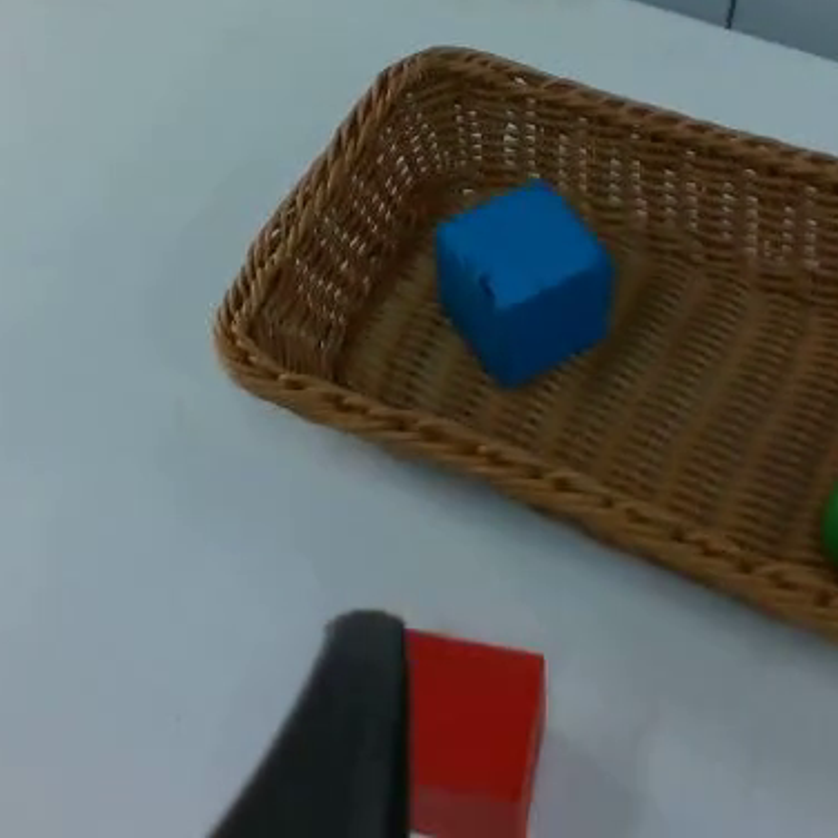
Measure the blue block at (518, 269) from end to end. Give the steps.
Physical size ≈ 7.0 cm
Opposite edges: (482, 203), (568, 357)
Size in the image = √((568 − 482)² + (357 − 203)²) = 176 px
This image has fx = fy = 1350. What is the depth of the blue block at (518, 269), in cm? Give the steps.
Depth = focal length × physical size / size in the image = 1350 × 7.0 / 176 = 53.7 cm
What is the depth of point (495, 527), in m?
0.516
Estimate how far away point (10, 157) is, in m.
0.676
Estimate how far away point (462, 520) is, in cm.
51.9
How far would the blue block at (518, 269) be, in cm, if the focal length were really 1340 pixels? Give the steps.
Depth = focal length × physical size / size in the image = 1340 × 7.0 / 176 = 53.3 cm
